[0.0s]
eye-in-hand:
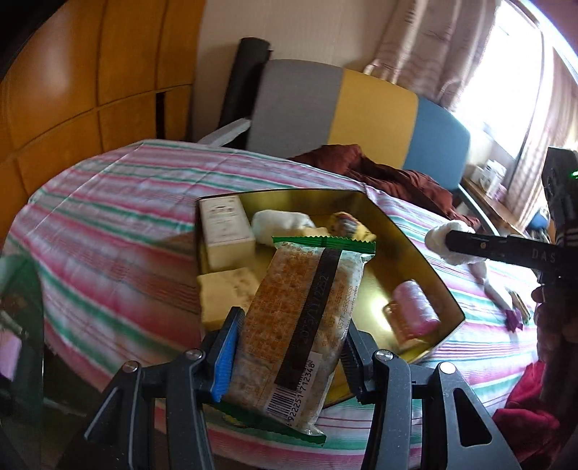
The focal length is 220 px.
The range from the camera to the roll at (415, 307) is 8.6 inches.
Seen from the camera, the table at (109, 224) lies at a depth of 11.3 inches.
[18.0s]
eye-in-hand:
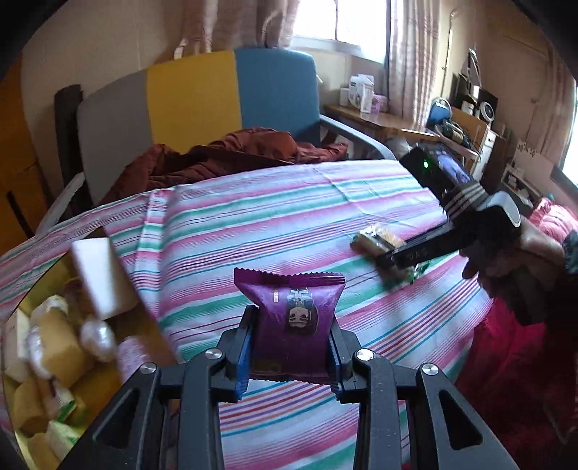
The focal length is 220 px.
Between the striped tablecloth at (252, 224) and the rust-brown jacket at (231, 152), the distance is 11.2 inches.
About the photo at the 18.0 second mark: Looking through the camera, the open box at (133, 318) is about 7.8 inches away.
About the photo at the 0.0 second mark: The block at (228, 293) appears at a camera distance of 7.9 inches.
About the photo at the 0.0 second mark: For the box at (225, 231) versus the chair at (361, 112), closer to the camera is the box.
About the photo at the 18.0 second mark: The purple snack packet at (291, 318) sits 3.6 inches from the camera.
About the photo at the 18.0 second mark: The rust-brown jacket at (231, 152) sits 19.5 inches from the camera.
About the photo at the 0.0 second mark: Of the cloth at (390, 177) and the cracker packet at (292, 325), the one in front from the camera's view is the cracker packet.
